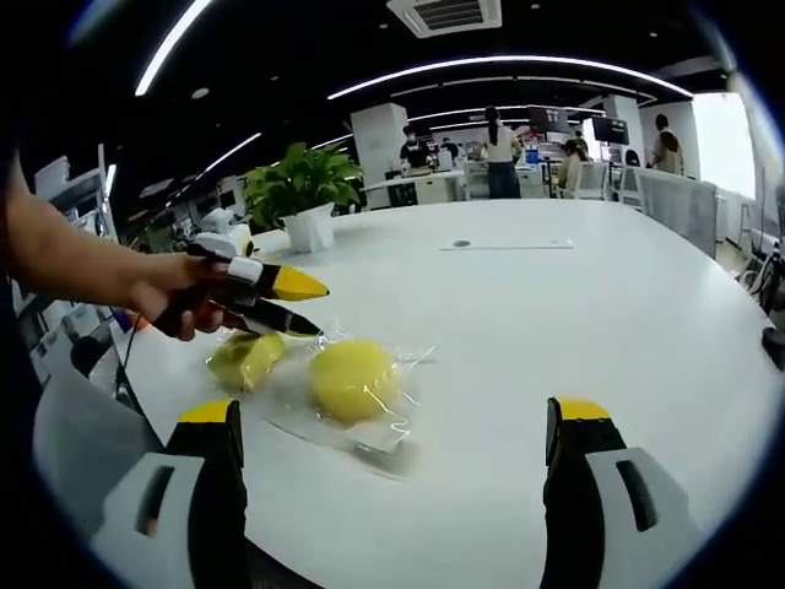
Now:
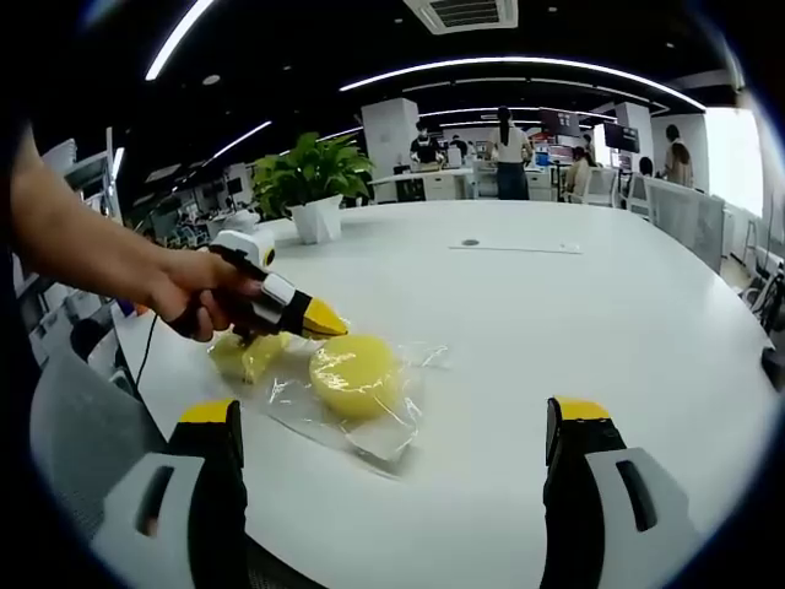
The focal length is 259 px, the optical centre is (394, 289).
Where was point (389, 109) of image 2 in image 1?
[378, 115]
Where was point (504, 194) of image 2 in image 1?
[496, 194]
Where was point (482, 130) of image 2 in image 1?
[471, 131]
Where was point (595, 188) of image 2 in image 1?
[586, 182]
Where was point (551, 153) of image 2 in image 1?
[541, 151]
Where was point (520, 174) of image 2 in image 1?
[511, 173]
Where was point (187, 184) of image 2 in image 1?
[180, 199]
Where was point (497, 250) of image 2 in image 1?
[489, 249]
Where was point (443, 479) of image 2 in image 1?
[441, 475]
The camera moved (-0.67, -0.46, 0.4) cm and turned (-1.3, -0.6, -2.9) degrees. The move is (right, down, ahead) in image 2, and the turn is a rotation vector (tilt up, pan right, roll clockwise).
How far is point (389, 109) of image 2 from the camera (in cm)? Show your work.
In image 1: (378, 115)
Lens distortion: too large to triangulate
Estimated depth ≈ 451.1 cm
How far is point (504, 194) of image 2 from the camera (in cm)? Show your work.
In image 1: (496, 194)
Lens distortion: too large to triangulate
Estimated depth ≈ 248.0 cm
